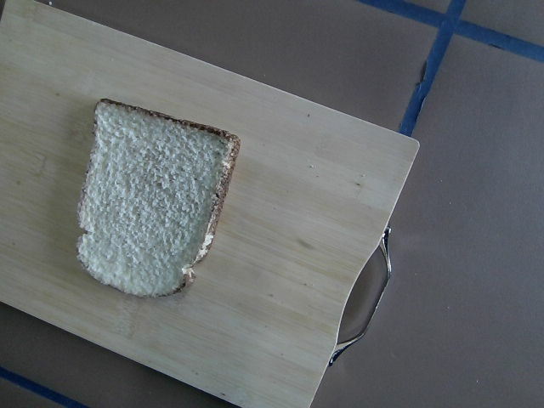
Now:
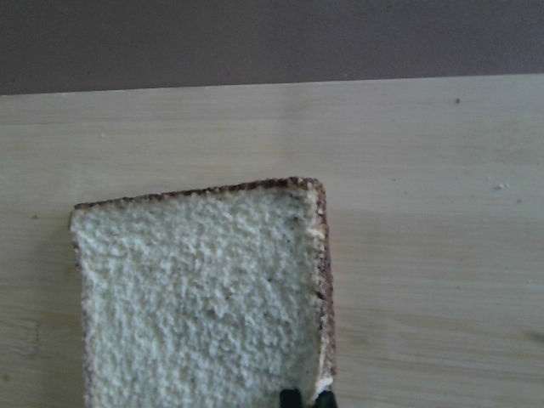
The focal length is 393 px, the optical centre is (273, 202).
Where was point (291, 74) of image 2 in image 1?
[233, 64]
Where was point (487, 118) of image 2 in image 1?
[319, 130]
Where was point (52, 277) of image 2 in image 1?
[60, 134]
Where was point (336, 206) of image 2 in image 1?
[230, 148]
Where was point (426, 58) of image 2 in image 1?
[306, 84]
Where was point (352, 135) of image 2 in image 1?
[251, 113]
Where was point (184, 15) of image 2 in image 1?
out of view
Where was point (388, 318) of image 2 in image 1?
[236, 212]
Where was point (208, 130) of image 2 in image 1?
[175, 80]
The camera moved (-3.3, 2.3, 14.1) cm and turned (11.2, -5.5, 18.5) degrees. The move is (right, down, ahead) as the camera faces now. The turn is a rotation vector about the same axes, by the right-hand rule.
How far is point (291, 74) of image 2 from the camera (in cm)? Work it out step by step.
In image 1: (233, 64)
Lens distortion: small
Without the rotation = (233, 64) rotated by (-11.2, 5.5, -18.5) degrees = (244, 158)
Parallax in y = 158 - 74 = 84 px
Pixels from centre = 158 - 202 = -44 px
Depth = (focal length · move down - pixels from centre · move ahead) / parallax = (393 · 2.3 - (-44) · 14.1) / 84 = (903.9 - (-620.4)) / 84 = 1524.3 / 84 = 18.1 cm
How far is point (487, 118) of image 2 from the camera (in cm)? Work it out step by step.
In image 1: (319, 130)
Lens distortion: small
Without the rotation = (319, 130) rotated by (-11.2, 5.5, -18.5) degrees = (343, 189)
Parallax in x = 343 - 487 = -144 px
Pixels from centre = 343 - 273 = 70 px
Depth = (focal length · move right - pixels from centre · move ahead) / parallax = (393 · (-3.3) - 70 · 14.1) / (-144) = (-1296.9 - 987) / (-144) = -2283.9 / (-144) = 15.9 cm
